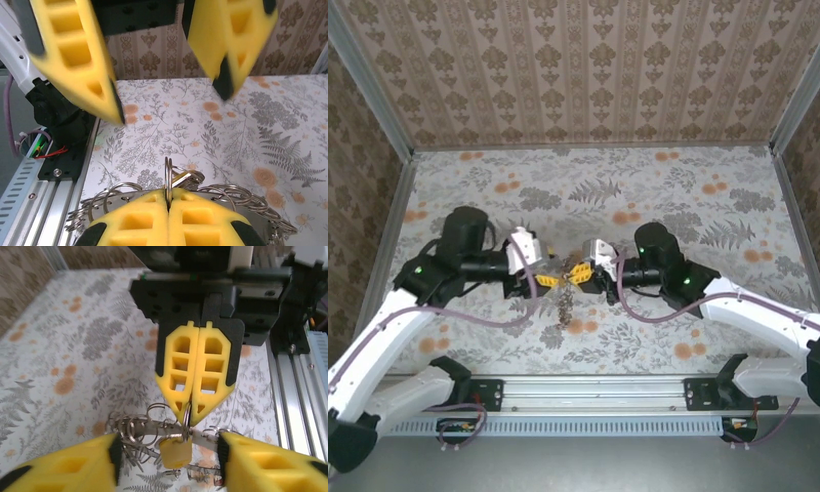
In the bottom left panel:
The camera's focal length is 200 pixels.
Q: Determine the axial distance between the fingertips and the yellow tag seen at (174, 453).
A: about 0.02 m
